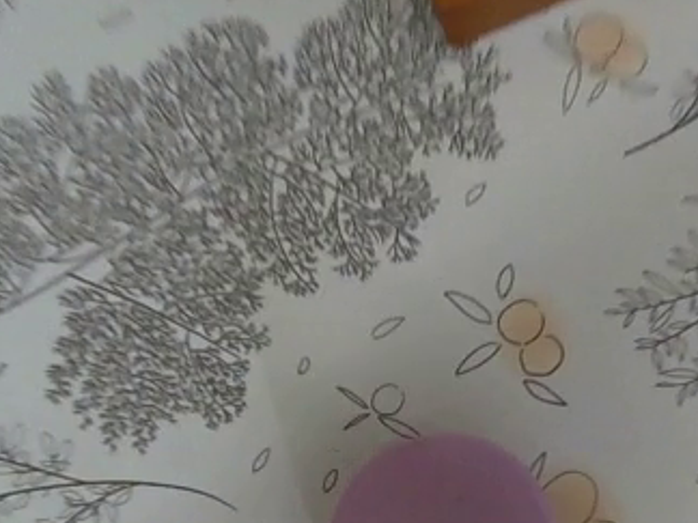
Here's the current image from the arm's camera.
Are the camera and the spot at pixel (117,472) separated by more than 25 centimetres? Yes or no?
no
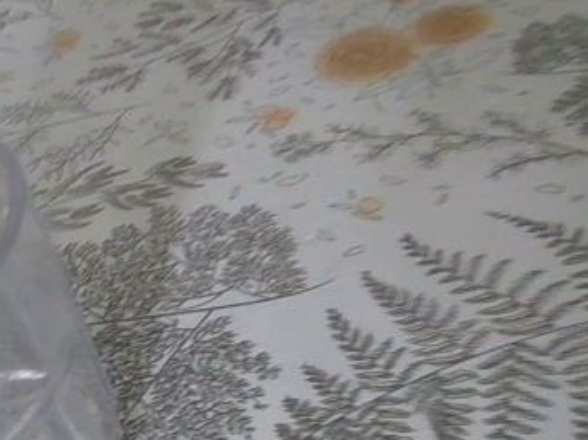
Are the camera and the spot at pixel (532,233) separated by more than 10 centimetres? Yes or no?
yes
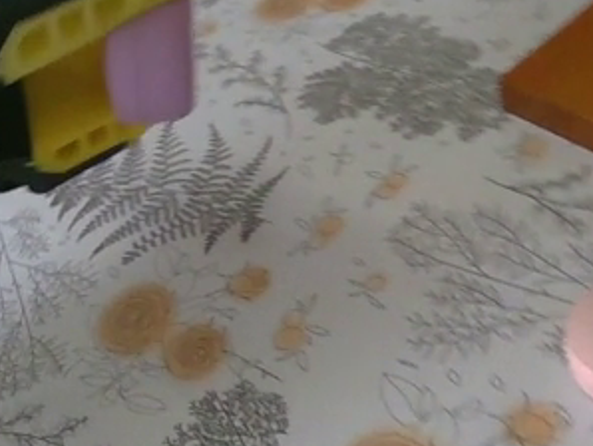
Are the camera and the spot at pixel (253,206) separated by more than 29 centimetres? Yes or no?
yes
